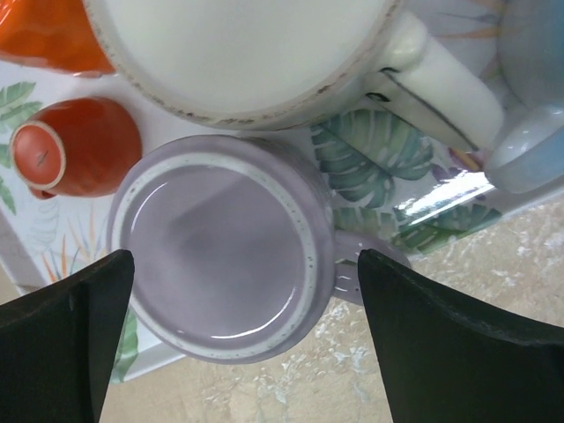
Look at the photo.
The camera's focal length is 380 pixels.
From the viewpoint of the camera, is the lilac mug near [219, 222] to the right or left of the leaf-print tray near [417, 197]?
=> left
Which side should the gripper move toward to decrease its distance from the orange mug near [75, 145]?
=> left
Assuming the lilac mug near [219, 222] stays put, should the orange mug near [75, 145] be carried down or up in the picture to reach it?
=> down
